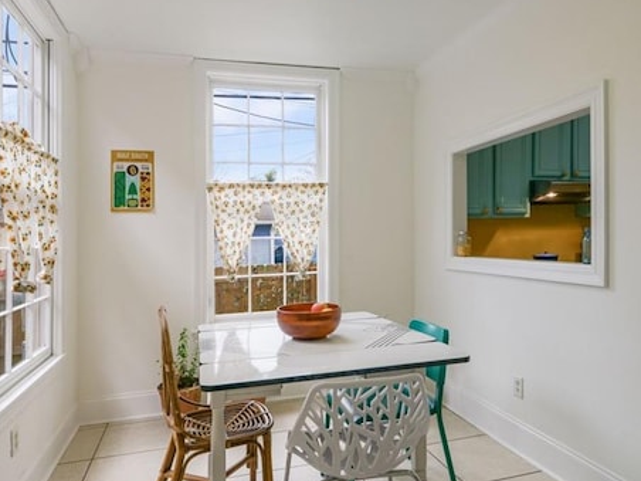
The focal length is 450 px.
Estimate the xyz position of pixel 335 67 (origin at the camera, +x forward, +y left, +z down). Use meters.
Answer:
(3.52, -0.12, -1.37)

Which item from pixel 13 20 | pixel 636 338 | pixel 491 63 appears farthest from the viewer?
pixel 491 63

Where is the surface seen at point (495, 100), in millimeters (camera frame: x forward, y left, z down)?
(2719, -1080, -864)

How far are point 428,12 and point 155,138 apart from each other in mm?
2037

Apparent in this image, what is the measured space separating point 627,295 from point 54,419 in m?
3.05

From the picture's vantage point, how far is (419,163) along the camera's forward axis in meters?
3.65

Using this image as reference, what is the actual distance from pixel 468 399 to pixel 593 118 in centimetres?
196

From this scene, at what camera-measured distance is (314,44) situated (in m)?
3.09

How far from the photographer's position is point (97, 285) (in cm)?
317

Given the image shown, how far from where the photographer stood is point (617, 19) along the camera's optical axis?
1.94 meters

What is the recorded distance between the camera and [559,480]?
226 centimetres

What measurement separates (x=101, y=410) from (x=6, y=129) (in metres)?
2.08

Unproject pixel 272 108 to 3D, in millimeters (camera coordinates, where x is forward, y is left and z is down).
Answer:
(3566, 376, -1054)

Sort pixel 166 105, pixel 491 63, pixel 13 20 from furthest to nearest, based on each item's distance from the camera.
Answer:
pixel 166 105 > pixel 491 63 > pixel 13 20

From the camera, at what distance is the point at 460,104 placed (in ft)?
10.1

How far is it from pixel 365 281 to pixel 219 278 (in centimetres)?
116

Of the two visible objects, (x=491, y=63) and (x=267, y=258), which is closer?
(x=491, y=63)

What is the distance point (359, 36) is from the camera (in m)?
2.96

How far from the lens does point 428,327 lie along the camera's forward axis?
227 centimetres

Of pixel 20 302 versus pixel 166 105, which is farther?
pixel 166 105

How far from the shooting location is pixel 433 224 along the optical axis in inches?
135

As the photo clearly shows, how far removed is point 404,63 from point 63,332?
3.07 metres

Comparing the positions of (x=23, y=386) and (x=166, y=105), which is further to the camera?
(x=166, y=105)
